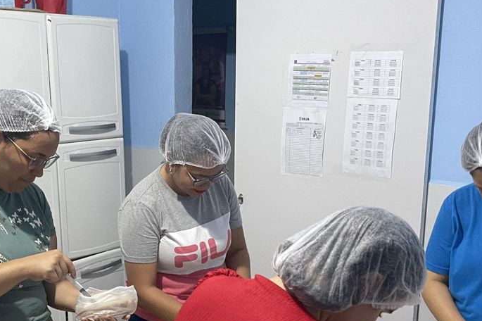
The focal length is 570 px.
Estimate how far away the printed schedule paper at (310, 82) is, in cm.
254.3
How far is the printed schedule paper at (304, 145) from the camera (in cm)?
260.7
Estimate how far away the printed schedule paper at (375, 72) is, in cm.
233.6
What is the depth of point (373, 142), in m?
2.40
